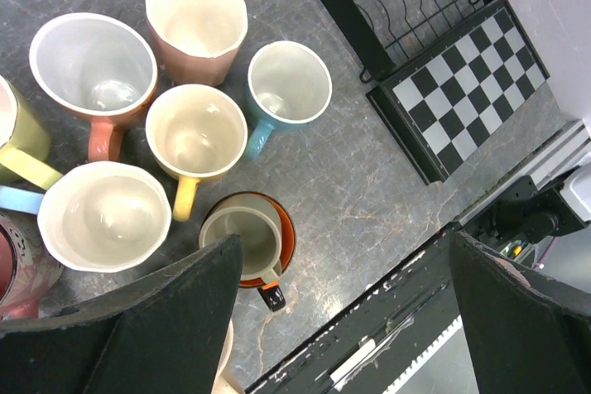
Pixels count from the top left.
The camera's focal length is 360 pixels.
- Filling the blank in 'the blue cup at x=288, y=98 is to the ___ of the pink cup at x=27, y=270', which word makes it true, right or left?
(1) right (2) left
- 1
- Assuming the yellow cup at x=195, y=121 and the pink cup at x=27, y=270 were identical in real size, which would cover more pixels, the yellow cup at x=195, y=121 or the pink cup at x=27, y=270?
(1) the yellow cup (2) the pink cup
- 2
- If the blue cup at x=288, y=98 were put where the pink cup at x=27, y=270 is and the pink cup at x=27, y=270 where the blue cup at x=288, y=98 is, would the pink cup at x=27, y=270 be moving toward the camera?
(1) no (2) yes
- 1
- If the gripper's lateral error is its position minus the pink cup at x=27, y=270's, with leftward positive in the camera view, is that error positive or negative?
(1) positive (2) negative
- 2
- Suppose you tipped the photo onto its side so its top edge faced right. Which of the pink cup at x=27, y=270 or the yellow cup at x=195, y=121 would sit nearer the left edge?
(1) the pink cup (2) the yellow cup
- 1
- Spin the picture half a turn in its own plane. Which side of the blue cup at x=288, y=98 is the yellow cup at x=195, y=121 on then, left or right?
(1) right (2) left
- 1
